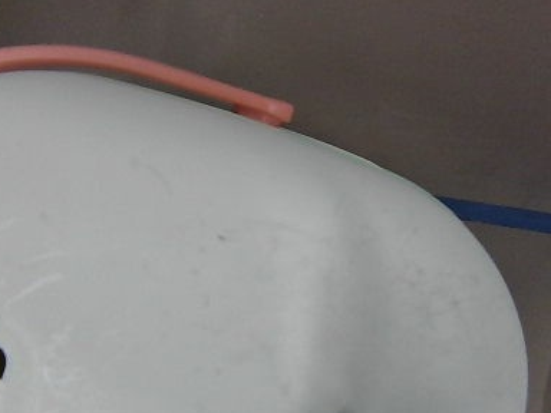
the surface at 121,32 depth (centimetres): 33.4
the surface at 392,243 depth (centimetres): 15.3
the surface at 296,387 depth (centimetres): 15.4
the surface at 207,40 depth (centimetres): 33.1
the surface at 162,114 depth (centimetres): 16.2
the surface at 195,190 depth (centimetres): 15.3
